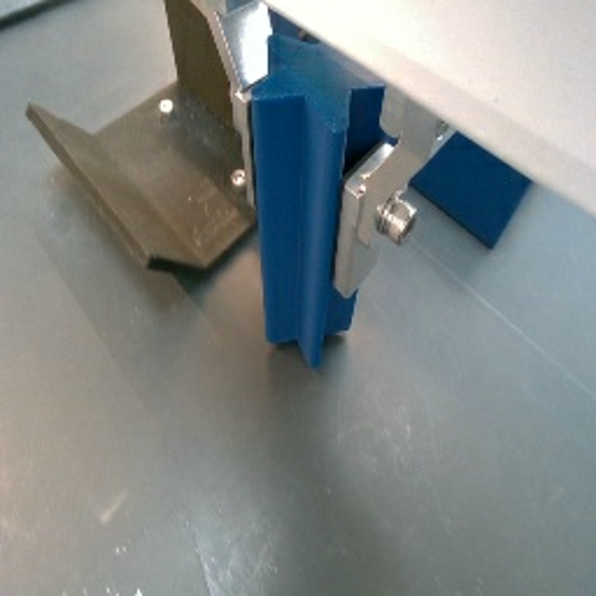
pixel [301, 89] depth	0.11 metres.
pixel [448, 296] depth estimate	0.20 metres.
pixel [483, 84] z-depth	0.06 metres.
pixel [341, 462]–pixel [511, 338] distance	0.11 metres.
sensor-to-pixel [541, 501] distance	0.16 metres.
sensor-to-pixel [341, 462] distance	0.16 metres.
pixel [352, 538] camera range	0.15 metres.
